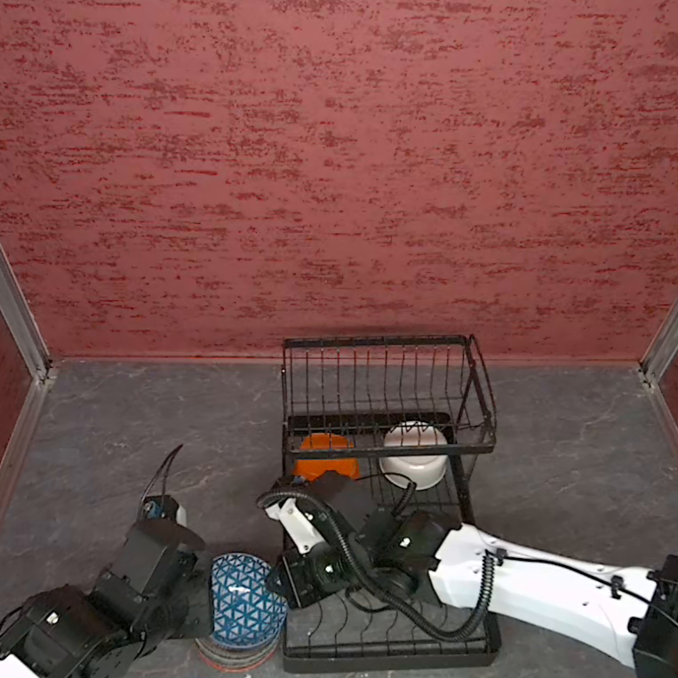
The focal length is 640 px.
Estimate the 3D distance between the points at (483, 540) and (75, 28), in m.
0.800
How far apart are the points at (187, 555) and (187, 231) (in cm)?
65.0
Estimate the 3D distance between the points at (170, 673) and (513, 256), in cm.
83.9
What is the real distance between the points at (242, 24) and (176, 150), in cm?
20.4
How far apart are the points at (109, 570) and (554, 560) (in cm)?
37.7
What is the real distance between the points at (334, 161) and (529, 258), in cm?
37.4
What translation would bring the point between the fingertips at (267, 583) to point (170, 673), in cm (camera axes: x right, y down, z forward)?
-13.6, 13.4, 5.4
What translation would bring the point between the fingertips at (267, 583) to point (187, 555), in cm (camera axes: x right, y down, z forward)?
-5.1, -8.5, -24.4
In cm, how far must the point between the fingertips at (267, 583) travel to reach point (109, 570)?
29.1
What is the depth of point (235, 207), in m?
1.012
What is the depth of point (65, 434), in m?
1.129
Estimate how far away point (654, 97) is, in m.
0.889
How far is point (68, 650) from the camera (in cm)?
48.5
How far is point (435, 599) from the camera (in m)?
0.603
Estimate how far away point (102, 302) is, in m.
1.174
